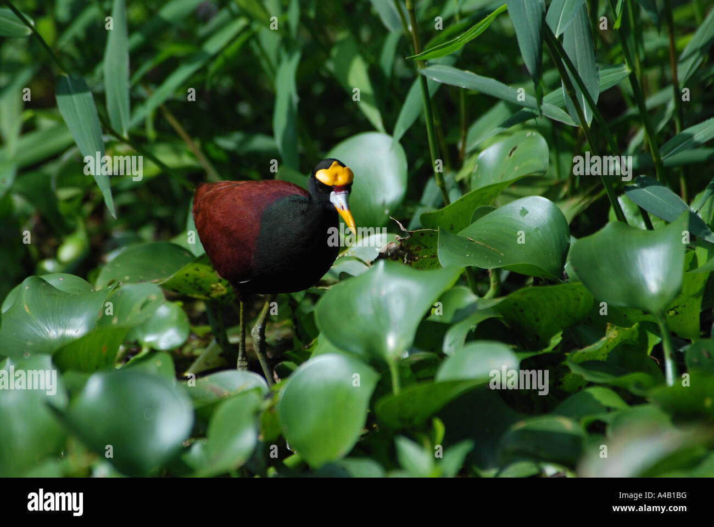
How big is the depth gap between the northern jacana at (273, 237) and the glossy round leaf at (380, 308) in cm? Leave out the unit. 10.6
Let me know the depth of the green stem at (581, 117). Measure in cm. Leave out the unit. 64.5
Estimate the camera's range to the green leaf at (492, 89). Measure in cm. Leave out the unit. 67.2
I'd like the distance from the camera to the bamboo-like leaf at (84, 125). Measure in cm. Leave out the unit. 74.3
